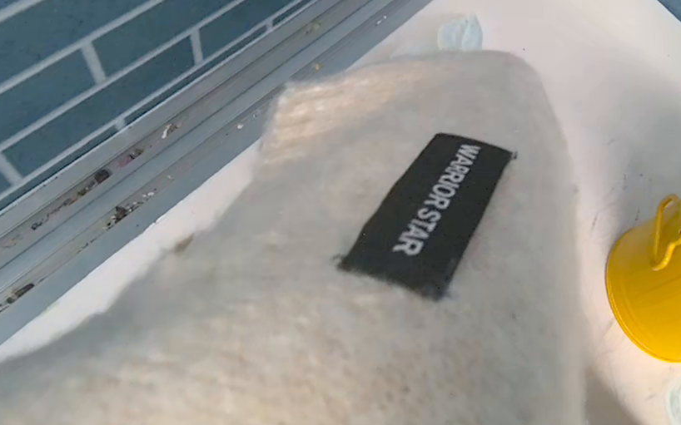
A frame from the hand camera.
* **point x=612, y=46 z distance from camera:** 426 millimeters
* **measured depth of point x=533, y=9:** 432 millimeters
* **estimated depth of point x=163, y=47:** 387 millimeters
* **point x=87, y=194 vs point x=575, y=41 nearer camera:** point x=87, y=194
* **camera range to point x=229, y=45:** 427 millimeters
* **est. distance point x=229, y=45 to point x=163, y=47:** 53 millimeters
